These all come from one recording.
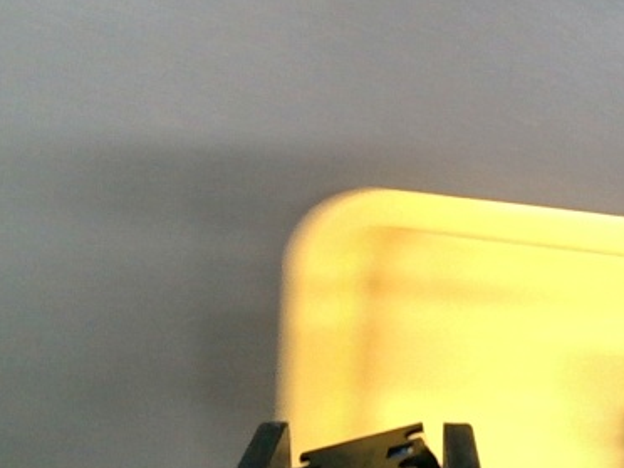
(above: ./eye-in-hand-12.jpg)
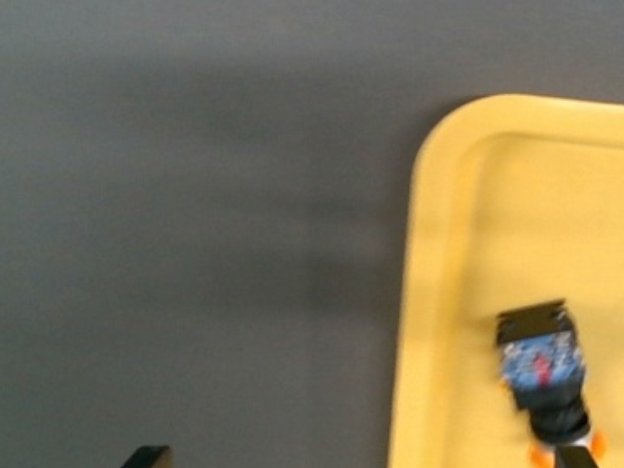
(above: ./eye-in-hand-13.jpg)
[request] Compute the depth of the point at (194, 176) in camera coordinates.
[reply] Depth: 314 mm.
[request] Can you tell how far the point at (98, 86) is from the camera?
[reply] Depth: 308 mm.
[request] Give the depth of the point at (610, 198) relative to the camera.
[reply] 266 mm from the camera.
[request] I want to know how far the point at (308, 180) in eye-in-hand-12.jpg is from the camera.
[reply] It's roughly 282 mm from the lens.
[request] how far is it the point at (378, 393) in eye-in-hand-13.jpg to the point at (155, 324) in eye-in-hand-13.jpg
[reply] About 123 mm, straight-line.
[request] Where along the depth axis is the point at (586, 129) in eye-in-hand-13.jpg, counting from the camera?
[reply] The camera is 230 mm from the point at (586, 129) in eye-in-hand-13.jpg.
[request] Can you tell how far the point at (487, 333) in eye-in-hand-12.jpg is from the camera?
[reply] Roughly 282 mm from the viewpoint.
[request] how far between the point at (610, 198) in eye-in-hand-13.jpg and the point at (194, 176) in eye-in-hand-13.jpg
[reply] Approximately 189 mm.
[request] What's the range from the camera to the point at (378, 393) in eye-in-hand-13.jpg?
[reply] Roughly 337 mm.
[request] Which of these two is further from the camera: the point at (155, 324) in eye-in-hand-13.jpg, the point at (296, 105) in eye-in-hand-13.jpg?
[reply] I'd go with the point at (155, 324) in eye-in-hand-13.jpg.
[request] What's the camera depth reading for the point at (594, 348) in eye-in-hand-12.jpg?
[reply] The depth is 274 mm.
